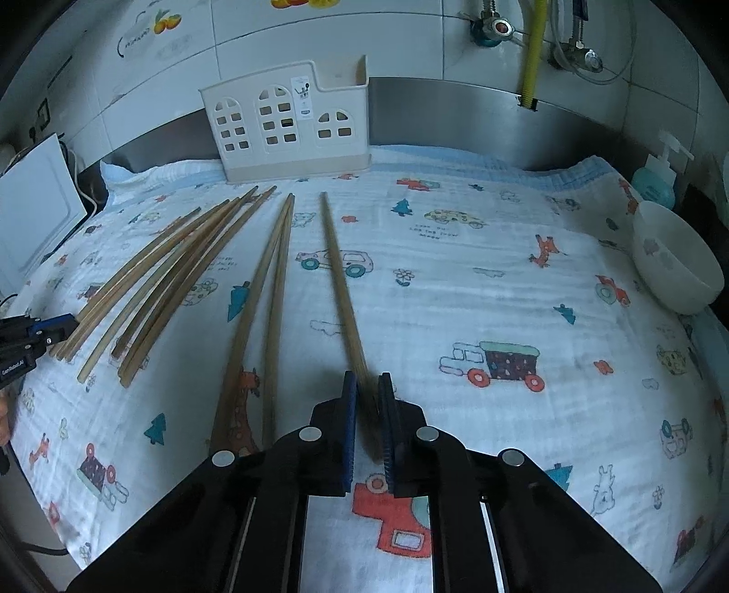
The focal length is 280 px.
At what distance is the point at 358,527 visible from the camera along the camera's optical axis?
0.087m

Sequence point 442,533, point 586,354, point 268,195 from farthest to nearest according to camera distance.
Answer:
point 268,195 → point 586,354 → point 442,533

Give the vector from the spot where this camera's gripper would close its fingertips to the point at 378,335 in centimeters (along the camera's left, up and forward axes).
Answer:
(-0.7, 2.3, 1.9)

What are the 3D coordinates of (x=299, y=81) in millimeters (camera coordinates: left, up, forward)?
(65, 230, 208)

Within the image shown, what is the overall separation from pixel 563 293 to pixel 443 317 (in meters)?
0.097

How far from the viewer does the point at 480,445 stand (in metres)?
0.106

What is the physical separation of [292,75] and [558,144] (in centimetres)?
37.0

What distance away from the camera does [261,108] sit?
0.759 feet

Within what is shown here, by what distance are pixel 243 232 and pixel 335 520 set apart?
8.79 inches

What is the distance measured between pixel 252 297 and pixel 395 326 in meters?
0.091

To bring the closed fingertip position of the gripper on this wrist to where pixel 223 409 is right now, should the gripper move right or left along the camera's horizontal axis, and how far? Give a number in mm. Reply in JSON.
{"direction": "left", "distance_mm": 71}

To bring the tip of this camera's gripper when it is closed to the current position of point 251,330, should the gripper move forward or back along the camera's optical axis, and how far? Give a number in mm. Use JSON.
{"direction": "forward", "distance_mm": 24}

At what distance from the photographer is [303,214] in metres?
0.238

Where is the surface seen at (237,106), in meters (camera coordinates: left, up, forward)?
(0.141, 0.226, 0.228)

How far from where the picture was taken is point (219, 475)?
0.186 feet

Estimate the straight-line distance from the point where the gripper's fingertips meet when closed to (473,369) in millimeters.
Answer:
55

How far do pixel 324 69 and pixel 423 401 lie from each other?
1.157 ft

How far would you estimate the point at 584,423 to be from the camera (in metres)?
0.103

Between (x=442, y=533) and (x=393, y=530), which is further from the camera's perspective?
(x=393, y=530)

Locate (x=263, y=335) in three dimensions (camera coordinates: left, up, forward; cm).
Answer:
(5.6, -1.4, 15.2)

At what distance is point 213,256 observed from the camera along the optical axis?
0.204 metres

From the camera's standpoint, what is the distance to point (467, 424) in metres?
0.113

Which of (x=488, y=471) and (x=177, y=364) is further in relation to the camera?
(x=177, y=364)

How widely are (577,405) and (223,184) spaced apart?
432 millimetres

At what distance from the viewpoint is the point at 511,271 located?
177mm

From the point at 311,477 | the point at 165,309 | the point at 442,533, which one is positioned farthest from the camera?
the point at 165,309

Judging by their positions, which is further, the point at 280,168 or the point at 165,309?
the point at 280,168
